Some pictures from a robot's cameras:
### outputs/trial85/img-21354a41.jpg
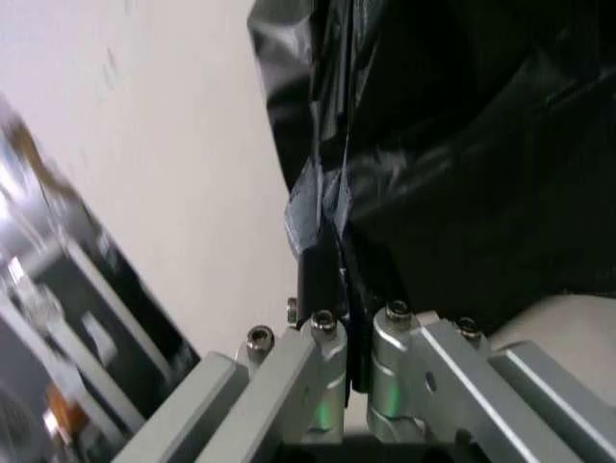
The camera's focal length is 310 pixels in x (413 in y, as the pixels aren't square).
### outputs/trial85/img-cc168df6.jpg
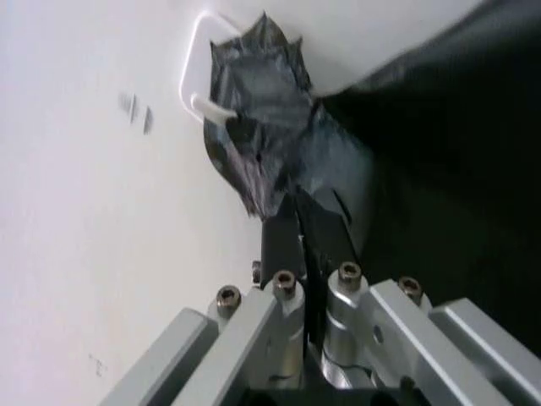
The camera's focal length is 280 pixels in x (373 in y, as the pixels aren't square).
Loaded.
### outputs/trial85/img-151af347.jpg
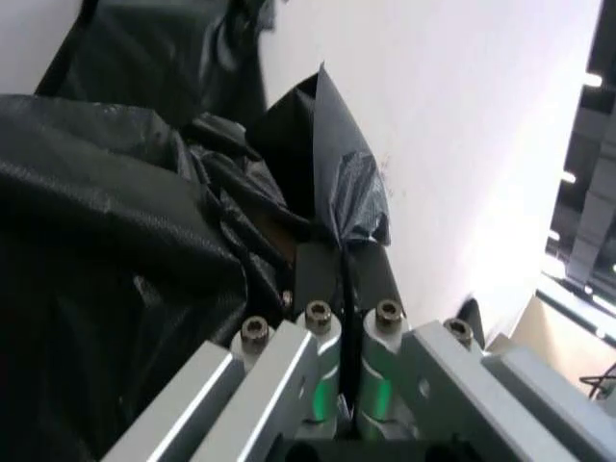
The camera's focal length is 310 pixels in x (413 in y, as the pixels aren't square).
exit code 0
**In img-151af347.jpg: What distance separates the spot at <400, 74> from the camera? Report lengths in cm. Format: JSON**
{"estimate_cm": 76.1}

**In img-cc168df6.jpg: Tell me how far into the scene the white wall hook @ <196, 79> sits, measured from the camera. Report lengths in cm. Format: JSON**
{"estimate_cm": 17.8}

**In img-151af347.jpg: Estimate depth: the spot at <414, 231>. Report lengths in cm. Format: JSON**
{"estimate_cm": 110.0}

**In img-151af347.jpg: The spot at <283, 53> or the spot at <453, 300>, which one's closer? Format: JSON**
{"estimate": "spot at <283, 53>"}

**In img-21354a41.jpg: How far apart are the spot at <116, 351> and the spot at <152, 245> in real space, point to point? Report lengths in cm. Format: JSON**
{"estimate_cm": 58.2}

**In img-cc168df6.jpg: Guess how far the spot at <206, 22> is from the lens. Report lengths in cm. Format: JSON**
{"estimate_cm": 16.3}

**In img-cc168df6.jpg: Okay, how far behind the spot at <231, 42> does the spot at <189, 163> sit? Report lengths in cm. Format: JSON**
{"estimate_cm": 6.1}

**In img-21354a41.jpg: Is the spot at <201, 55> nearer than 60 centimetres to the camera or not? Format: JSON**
{"estimate": true}

